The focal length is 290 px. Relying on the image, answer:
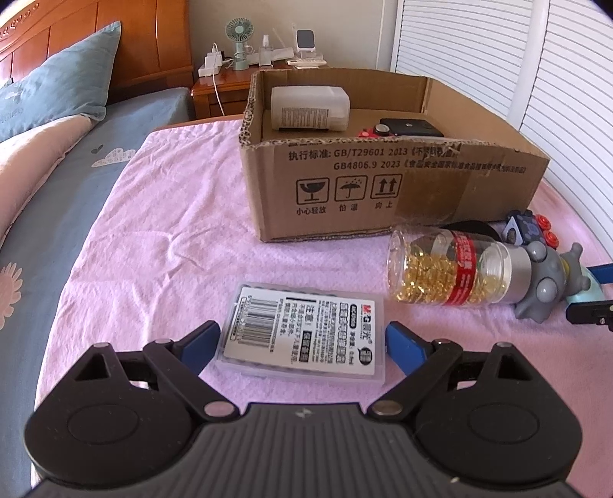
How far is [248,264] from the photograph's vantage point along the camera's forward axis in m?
0.185

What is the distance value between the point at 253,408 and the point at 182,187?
0.235 m

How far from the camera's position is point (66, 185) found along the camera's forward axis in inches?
16.22

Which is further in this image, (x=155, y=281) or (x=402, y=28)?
(x=402, y=28)

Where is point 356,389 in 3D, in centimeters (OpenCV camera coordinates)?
(2.7, 6.7, 13.3)

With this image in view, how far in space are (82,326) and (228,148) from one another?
0.234 meters

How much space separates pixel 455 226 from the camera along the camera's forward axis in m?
0.199

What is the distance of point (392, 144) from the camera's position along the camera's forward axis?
0.149m

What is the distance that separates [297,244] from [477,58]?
81.6cm

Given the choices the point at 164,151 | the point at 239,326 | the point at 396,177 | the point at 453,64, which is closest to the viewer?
the point at 239,326

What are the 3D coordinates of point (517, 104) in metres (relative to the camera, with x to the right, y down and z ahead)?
(0.487, -0.348, 0.436)

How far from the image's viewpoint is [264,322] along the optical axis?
148mm

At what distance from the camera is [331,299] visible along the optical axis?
6.18 inches

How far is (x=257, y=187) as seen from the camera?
0.529ft

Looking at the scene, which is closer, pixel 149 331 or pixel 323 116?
pixel 149 331

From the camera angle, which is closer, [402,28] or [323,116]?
[323,116]

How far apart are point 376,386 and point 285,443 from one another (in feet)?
0.322

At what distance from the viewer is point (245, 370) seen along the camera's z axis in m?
0.135

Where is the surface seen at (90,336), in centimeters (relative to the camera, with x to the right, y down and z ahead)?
(-14.0, 5.2, 14.5)

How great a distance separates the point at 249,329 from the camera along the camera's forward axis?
145 mm

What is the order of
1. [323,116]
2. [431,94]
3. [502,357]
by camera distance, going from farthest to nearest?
[431,94], [323,116], [502,357]

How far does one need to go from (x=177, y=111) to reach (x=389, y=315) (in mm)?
774

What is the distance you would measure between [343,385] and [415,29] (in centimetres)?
120.7
